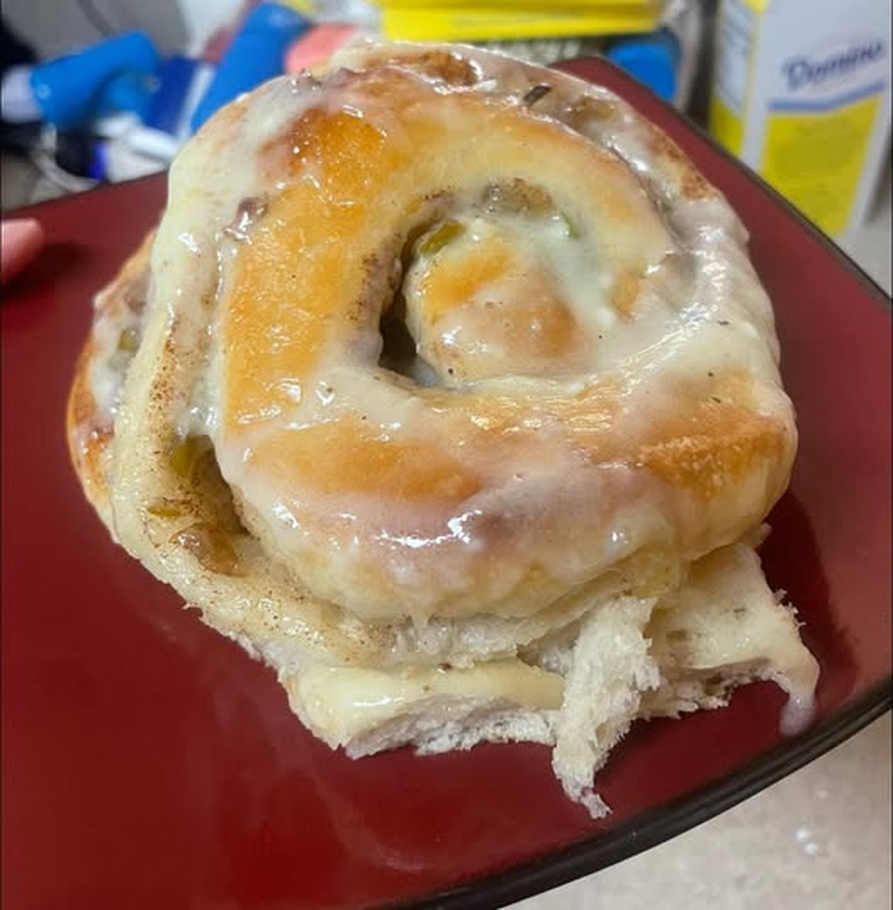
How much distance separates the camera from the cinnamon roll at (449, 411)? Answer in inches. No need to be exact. 9 inches.
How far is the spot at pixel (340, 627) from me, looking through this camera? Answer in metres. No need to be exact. 0.24 metres.
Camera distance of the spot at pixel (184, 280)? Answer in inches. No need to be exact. 10 inches.
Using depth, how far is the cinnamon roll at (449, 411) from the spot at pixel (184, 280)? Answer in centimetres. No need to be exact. 5 centimetres.
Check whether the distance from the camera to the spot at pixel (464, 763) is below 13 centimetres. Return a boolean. False
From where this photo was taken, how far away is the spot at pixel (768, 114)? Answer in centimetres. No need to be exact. 35 centimetres.
